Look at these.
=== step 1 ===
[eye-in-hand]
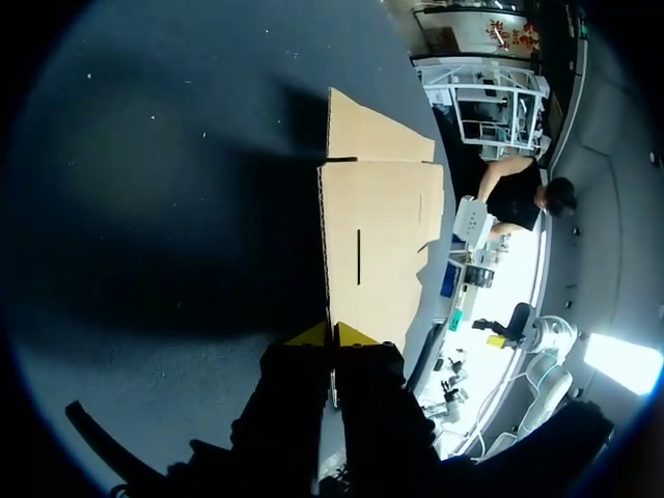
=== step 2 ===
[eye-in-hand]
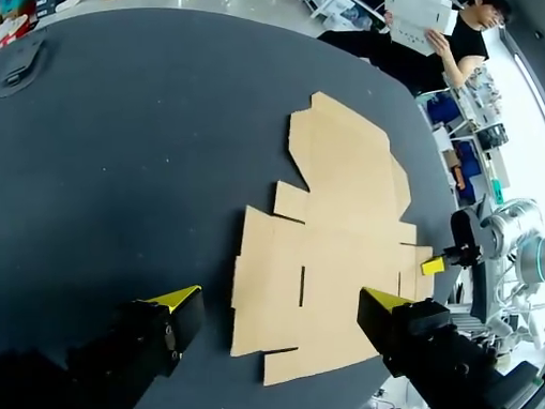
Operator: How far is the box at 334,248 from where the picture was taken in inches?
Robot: 10.2
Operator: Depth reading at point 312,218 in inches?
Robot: 10.0
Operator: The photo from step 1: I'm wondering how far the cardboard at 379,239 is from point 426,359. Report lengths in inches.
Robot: 52.6
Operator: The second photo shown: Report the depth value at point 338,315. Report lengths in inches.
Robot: 9.4
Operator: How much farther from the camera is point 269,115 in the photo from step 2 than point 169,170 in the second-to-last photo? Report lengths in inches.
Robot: 8.1
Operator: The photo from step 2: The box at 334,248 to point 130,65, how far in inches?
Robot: 13.0
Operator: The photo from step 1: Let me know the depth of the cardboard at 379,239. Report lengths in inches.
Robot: 7.1
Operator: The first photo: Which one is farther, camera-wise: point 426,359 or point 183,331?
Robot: point 426,359
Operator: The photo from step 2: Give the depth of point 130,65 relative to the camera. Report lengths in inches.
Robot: 7.4
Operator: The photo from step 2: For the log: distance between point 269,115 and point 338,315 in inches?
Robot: 10.2
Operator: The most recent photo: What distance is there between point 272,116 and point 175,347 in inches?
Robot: 10.2
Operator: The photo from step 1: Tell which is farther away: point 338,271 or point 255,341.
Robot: point 338,271
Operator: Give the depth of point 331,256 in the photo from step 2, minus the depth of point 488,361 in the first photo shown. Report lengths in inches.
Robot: -118.2
